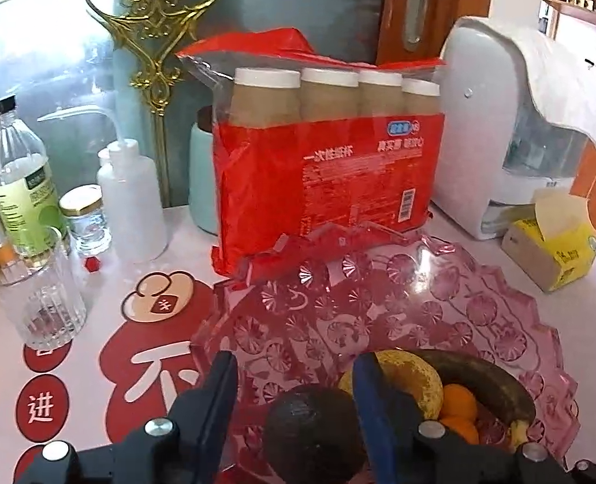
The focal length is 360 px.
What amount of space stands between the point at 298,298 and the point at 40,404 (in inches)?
9.36

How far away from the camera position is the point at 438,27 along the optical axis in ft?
1.422

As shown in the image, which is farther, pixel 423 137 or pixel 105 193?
pixel 423 137

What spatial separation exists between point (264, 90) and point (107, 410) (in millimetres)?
273

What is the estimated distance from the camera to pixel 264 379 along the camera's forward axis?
23.2cm

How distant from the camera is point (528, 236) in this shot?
39.1 cm

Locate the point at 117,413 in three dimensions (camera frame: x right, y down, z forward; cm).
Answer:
(-13.5, 12.6, 21.8)

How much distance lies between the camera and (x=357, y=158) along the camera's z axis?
0.326 meters

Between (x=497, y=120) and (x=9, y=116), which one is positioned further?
(x=497, y=120)

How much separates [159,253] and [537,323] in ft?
1.232

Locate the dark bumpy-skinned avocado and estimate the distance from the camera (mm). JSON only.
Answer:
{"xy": [312, 438], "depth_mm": 144}

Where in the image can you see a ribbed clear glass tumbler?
(34,293)

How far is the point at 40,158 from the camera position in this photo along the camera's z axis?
292mm

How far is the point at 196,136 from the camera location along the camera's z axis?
352mm

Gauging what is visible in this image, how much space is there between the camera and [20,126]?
0.862 feet

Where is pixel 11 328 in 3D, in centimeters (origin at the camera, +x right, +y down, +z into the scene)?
(-28.3, 7.9, 25.9)

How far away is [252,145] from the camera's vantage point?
27.0 cm

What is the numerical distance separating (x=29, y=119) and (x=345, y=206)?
39.8 cm

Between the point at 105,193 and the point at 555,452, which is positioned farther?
the point at 105,193
